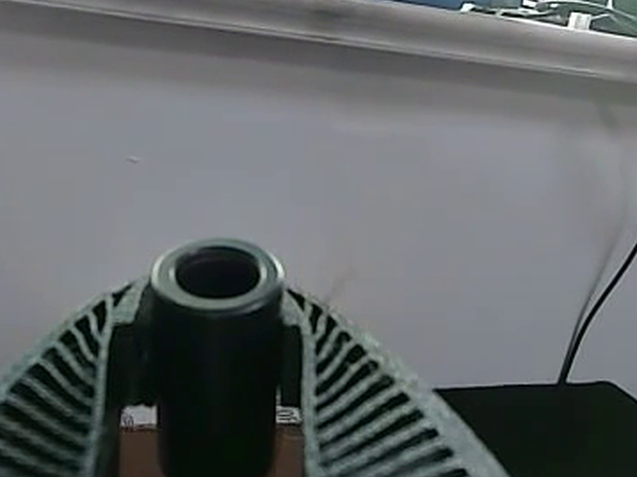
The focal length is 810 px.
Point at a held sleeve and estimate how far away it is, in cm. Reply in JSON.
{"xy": [212, 376], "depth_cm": 12.5}
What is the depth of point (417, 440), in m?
0.097
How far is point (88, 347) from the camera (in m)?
0.119
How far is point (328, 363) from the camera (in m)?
0.116
